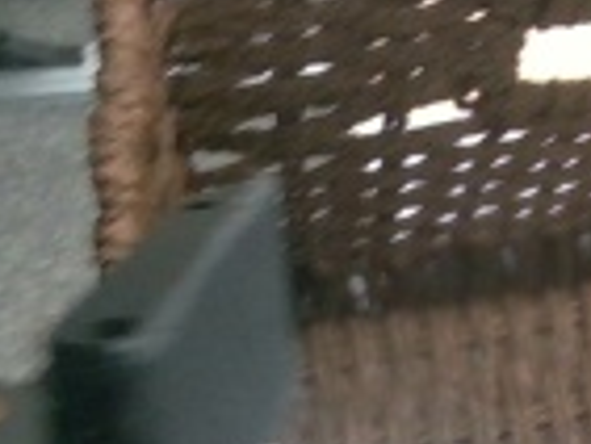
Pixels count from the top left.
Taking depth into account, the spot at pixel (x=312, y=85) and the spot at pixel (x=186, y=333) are 13.5 cm apart.
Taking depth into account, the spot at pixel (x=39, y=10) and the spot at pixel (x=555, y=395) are 120.3 cm apart.
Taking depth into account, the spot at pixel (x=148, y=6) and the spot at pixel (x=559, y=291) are 14.6 cm apart.
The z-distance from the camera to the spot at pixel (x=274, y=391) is 10.6 cm.
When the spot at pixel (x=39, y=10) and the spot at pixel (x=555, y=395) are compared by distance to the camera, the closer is the spot at pixel (x=555, y=395).
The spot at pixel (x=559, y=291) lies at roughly 26.5 cm from the camera.
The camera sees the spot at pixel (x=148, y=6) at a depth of 18.3 cm.
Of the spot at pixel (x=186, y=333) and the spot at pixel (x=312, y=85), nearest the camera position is the spot at pixel (x=186, y=333).
